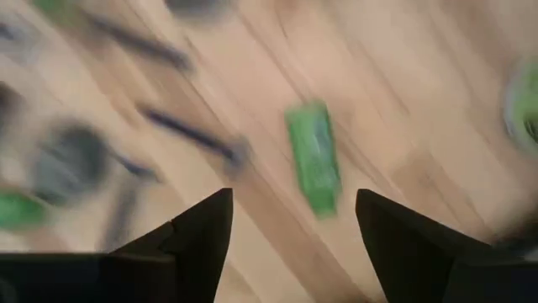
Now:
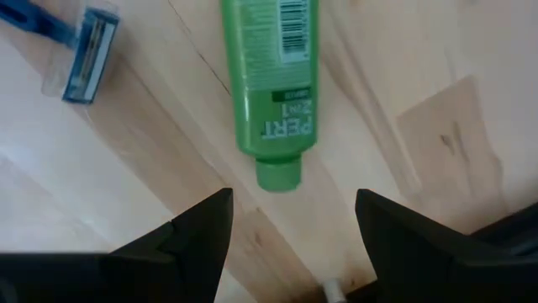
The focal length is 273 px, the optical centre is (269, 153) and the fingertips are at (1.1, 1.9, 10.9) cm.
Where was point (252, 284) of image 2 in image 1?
[316, 292]
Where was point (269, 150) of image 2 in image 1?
[316, 191]
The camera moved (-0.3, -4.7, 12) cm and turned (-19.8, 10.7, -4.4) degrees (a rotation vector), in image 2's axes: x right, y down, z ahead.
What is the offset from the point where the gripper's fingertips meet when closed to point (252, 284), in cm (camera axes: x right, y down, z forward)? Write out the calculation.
Match in image 1: (316, 292)
Lens distortion: small
With the camera's turn undone = (316, 292) rotated by (19.8, -10.7, 4.4) degrees = (256, 187)
Disparity in y = 187 - 284 = -97 px
Pixels from centre = 187 - 153 = 34 px
Depth = (focal length * move down - pixels from centre * move ahead) / disparity = (273 * (-4.7) - 34 * 12) / (-97) = (-1283.1 - 408) / (-97) = -1691.1 / (-97) = 17.4 cm
Right of the camera = (x - centre x) * depth / focal length = (252 - 269) * 17.4 / 273 = -1.1 cm
Down from the camera = (y - centre y) * depth / focal length = (284 - 153) * 17.4 / 273 = 8.3 cm
Offset = (right, down, depth) - fingertips = (-1.1, 8.3, 17.4) - (1.1, 1.9, 10.9) = (-2.2, 6.4, 6.5) cm
Between the fingers? no
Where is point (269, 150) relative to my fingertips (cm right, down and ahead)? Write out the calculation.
Match in image 1: (316, 191)
Lens distortion: small
With the camera's turn undone = (316, 191) rotated by (19.8, -10.7, 4.4) degrees = (265, 97)
Disparity in y = 97 - 150 = -53 px
Pixels from centre = 97 - 153 = -56 px
Depth = (focal length * move down - pixels from centre * move ahead) / disparity = (273 * (-4.7) - (-56) * 12) / (-53) = (-1283.1 - (-672)) / (-53) = -611.1 / (-53) = 11.5 cm
Right of the camera = (x - centre x) * depth / focal length = (269 - 269) * 11.5 / 273 = 0.0 cm
Down from the camera = (y - centre y) * depth / focal length = (150 - 153) * 11.5 / 273 = -0.1 cm
Offset = (right, down, depth) - fingertips = (0.0, -0.1, 11.5) - (1.1, 1.9, 10.9) = (-1.1, -2.0, 0.6) cm
Between the fingers? maybe
